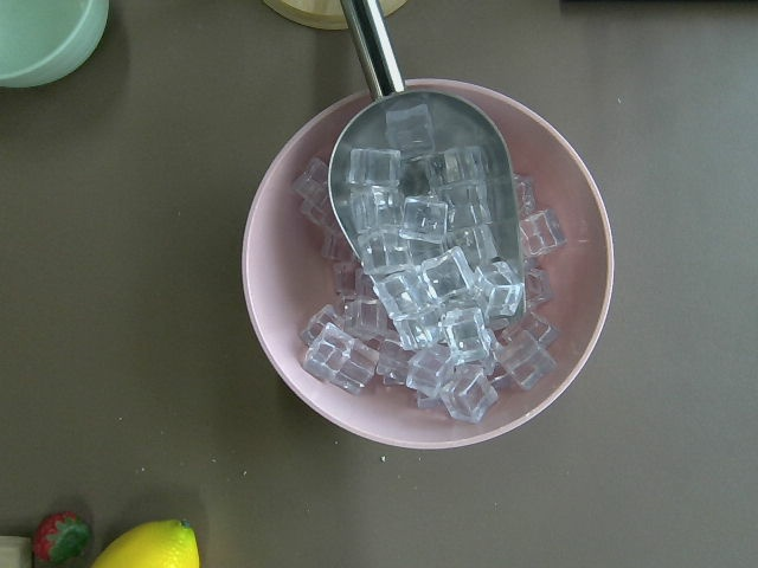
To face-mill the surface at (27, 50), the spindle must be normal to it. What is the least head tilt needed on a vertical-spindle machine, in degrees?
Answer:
9°
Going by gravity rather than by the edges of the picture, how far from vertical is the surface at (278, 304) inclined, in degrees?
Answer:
15°
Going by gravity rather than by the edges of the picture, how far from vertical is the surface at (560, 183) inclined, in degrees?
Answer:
11°
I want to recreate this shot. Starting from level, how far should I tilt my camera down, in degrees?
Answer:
87°
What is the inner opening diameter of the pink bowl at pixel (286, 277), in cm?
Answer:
19.0 centimeters
